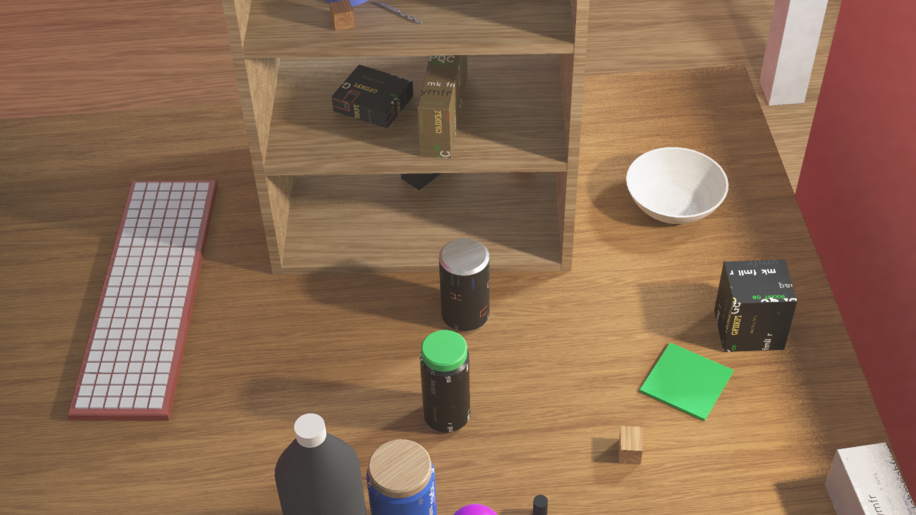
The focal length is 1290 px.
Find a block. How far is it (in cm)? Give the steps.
Location: (630, 445)
Opposite edges: (630, 426), (630, 463)
Apparent size = 463 - 426 = 37 px
True size: about 4.6 cm
Depth = focal length * true size / apparent size = 1290 * 4.6 / 37 = 160.4 cm
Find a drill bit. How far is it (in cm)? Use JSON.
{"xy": [399, 12], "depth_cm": 156.8}
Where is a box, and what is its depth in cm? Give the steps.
Location: (754, 305)
Opposite edges: (754, 260), (757, 349)
Apparent size = sqrt((757 - 754)^2 + (349 - 260)^2) = 89 px
True size: about 12.0 cm
Depth = focal length * true size / apparent size = 1290 * 12.0 / 89 = 173.9 cm
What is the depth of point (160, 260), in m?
1.826
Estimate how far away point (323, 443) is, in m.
1.274
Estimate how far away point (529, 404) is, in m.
1.663
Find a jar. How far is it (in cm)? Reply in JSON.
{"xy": [401, 480], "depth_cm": 140.9}
